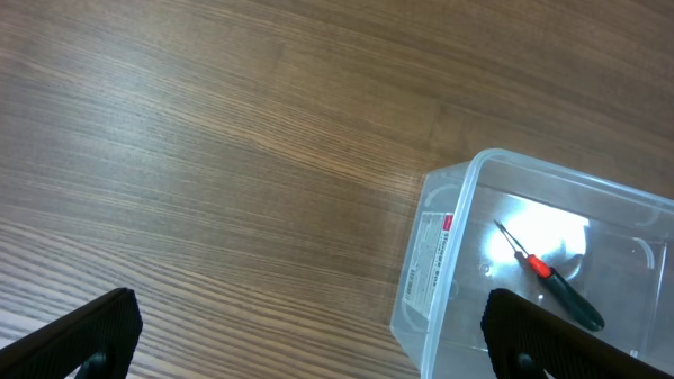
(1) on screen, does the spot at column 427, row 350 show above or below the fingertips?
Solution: below
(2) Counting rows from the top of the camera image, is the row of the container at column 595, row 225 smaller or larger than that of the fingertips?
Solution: smaller
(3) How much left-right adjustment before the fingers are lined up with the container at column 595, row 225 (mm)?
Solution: right 297 mm
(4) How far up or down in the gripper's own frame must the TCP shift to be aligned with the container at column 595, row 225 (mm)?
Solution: down 141 mm
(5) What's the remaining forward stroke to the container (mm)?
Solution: 251 mm
